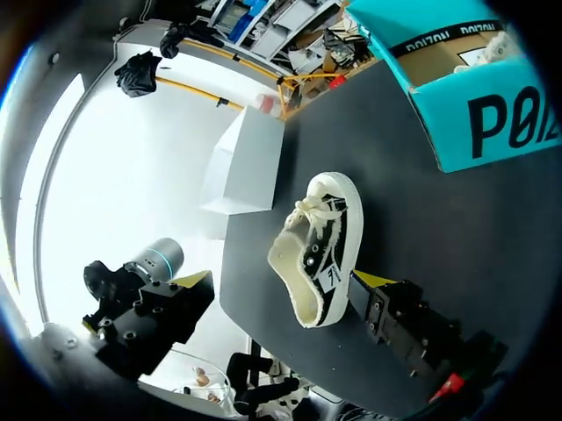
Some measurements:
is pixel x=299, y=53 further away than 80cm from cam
yes
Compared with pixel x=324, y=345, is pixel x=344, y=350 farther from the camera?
no
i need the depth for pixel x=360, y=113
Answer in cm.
31.1cm
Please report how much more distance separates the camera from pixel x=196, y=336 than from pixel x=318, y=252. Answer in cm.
103.6cm
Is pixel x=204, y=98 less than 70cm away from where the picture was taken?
no
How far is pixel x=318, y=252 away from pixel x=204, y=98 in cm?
202.9cm
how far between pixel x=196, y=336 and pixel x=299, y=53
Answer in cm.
332.6cm
